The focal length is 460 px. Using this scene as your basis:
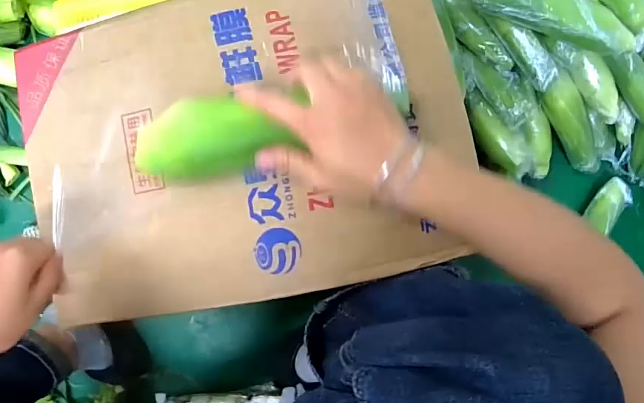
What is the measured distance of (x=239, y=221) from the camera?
0.396 metres

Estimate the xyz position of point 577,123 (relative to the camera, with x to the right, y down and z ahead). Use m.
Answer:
(0.362, -0.101, 0.549)

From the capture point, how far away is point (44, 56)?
0.373 m

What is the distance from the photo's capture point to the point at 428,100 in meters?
0.412

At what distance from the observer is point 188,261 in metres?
0.388

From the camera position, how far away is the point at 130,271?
37.9cm

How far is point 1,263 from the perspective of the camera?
239 millimetres

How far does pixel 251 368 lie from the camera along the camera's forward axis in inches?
24.08

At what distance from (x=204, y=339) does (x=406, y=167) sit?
40.7 centimetres

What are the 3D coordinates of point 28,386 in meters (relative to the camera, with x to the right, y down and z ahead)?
(-0.317, 0.218, 0.406)

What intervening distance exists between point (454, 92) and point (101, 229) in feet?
1.159

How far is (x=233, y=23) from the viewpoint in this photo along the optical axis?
1.301 feet

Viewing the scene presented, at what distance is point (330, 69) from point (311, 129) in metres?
0.058

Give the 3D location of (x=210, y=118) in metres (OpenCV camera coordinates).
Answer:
(-0.084, -0.064, 0.337)

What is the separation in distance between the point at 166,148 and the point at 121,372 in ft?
1.247

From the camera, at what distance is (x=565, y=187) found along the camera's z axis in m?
0.644
